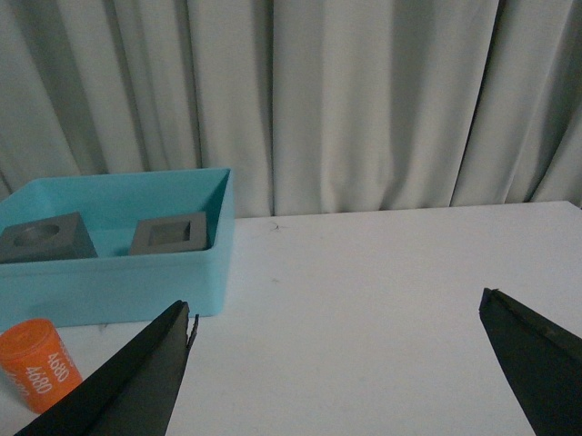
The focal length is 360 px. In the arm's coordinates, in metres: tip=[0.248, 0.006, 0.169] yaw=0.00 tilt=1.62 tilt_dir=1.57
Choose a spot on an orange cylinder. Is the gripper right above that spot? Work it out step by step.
Orange cylinder: pixel (35, 361)
Where the gripper would land: below the picture
Gap right in the picture ≈ -0.237 m
Gap up in the picture ≈ 0.141 m
Picture right, in the arm's axes = (cos(yaw), sin(yaw)) = (cos(0.00), sin(0.00)) = (1.000, 0.000)
Picture up, in the arm's axes = (-sin(yaw), cos(yaw)) = (0.000, 1.000)
Move = gap right * picture right + gap up * picture up = -0.237 * (1.000, 0.000) + 0.141 * (0.000, 1.000) = (-0.237, 0.141) m
Goal = tip + move = (0.248, 0.006) + (-0.237, 0.141) = (0.011, 0.147) m
Distance to move = sqrt((-0.237)^2 + 0.141^2) = 0.276 m
Lined up (within 0.02 m)? 0.276 >= 0.02, so no
